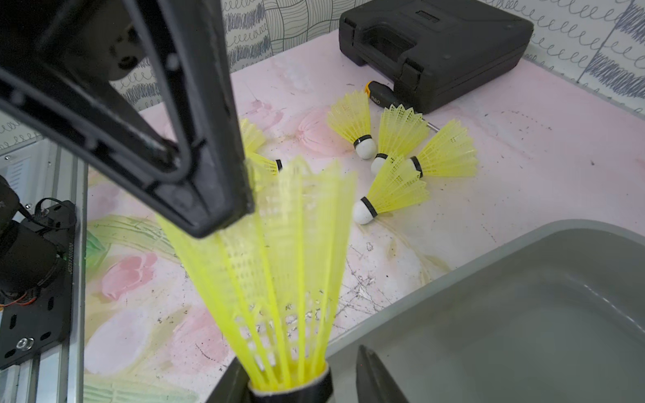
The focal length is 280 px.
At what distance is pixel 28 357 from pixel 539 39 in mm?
793

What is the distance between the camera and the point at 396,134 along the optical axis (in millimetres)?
344

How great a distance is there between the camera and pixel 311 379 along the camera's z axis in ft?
0.25

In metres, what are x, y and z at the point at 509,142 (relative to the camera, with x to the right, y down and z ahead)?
(0.238, -0.070, 0.376)

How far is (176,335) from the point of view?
26.5cm

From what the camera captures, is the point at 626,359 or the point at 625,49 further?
the point at 625,49

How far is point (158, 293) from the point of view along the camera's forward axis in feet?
0.96

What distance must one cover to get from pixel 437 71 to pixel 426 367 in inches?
12.72

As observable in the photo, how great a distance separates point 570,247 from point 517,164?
13.5cm

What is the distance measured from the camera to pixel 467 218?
0.32 meters

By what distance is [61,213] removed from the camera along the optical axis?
354 mm

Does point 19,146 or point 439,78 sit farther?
point 19,146

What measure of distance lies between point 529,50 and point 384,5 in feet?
0.83

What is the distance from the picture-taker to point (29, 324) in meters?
0.27

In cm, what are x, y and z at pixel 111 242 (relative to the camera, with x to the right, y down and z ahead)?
(-27.5, 5.0, 33.4)

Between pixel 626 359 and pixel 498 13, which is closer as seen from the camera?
pixel 626 359

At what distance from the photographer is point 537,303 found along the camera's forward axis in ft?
0.85
